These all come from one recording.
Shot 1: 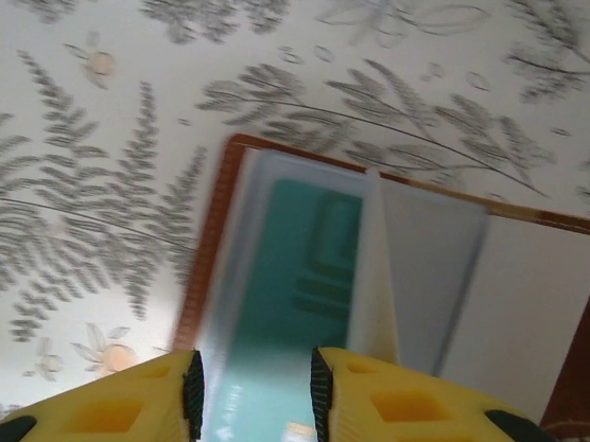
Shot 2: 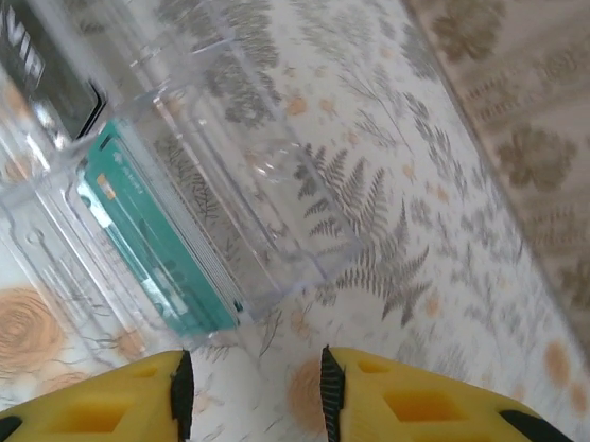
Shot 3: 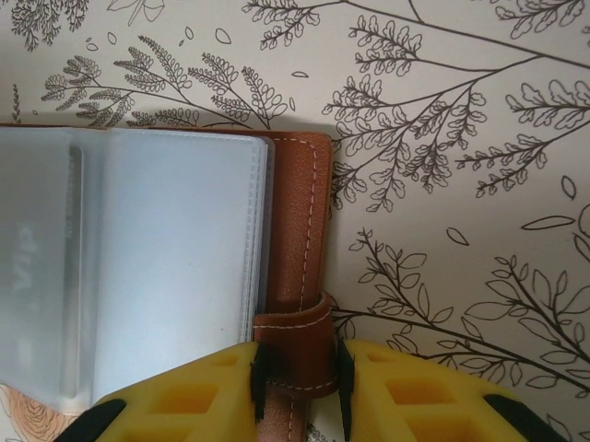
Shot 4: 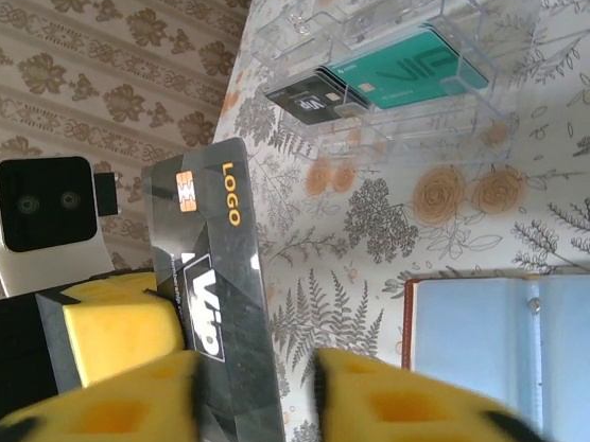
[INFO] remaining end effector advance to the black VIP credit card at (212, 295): 21 millimetres
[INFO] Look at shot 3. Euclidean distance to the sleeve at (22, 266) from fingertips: 110 millimetres
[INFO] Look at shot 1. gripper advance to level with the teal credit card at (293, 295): 32 millimetres
